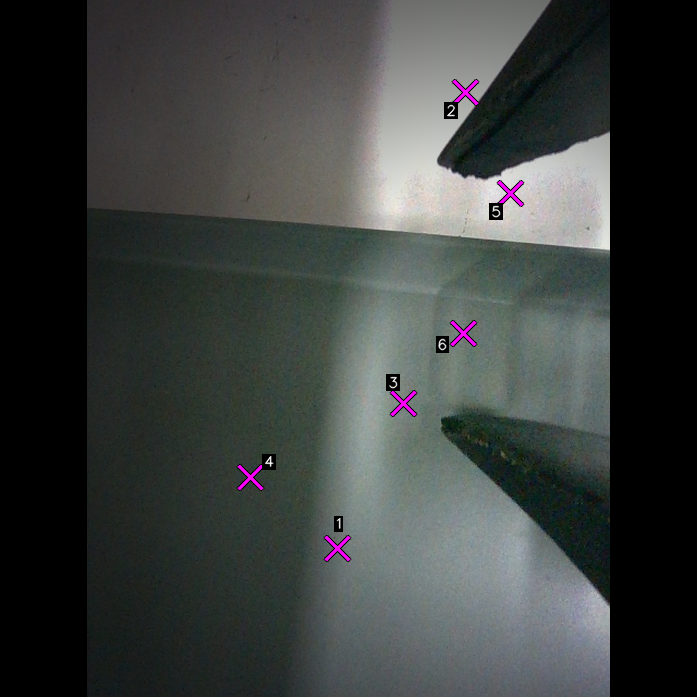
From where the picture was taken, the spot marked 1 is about 107mm away.
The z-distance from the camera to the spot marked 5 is 110mm.
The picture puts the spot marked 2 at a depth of 116mm.
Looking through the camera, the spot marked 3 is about 107mm away.
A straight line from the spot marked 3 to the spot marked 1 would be 39mm long.
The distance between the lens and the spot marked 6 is 105mm.
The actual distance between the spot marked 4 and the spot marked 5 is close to 99mm.
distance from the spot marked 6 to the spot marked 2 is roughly 66mm
